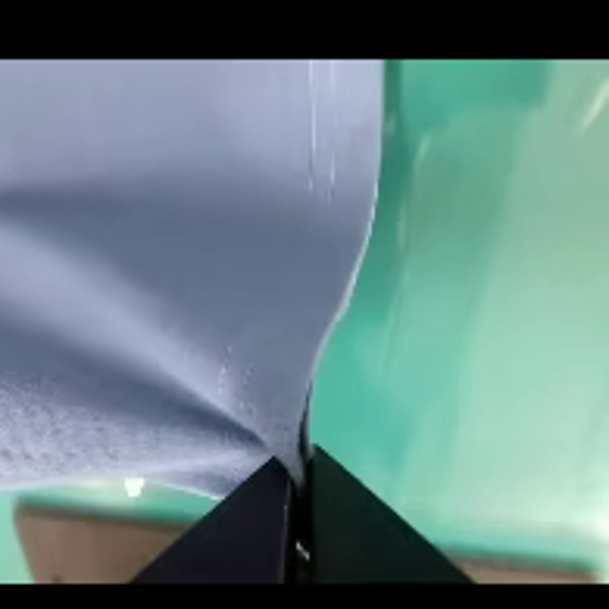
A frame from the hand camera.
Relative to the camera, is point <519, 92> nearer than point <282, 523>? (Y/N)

N

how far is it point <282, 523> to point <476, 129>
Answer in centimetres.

My estimate is 14.7 cm.

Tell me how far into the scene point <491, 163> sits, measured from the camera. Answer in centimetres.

Point <491, 163> sits about 22.8 cm away.

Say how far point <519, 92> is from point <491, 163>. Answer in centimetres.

Looks like 2.2 cm.

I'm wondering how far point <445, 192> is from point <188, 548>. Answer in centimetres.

15.6 cm

